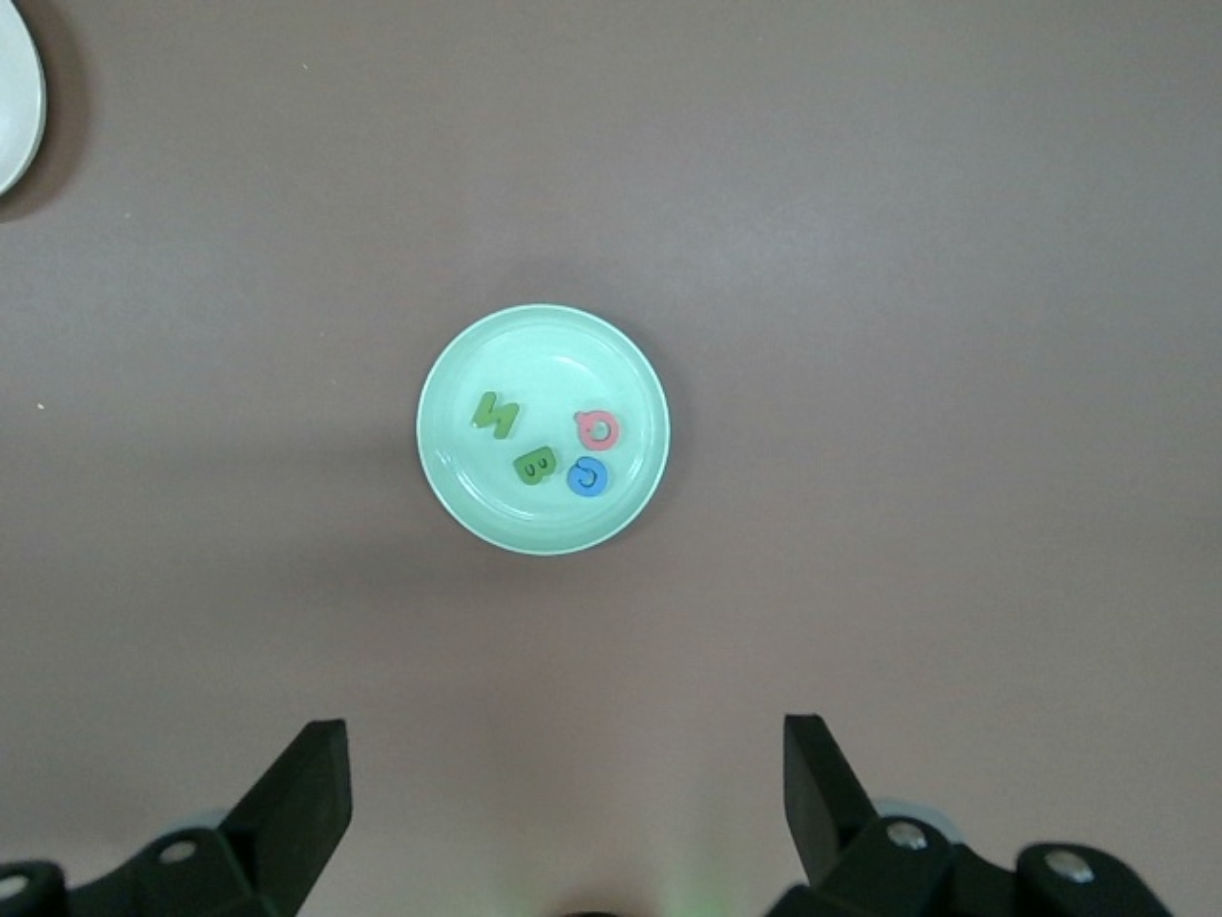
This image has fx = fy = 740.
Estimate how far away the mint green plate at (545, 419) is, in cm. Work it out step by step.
Actual size ≈ 19.7 cm
Edge pixels: (454, 340), (632, 518)
Size in pixels = √((632 - 454)² + (518 - 340)²) = 252 px
Distance = focal length · actual size / size in pixels = 740 · 19.7 / 252 = 57.8 cm
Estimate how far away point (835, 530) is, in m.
0.615
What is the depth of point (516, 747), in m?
0.655
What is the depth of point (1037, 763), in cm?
64.9
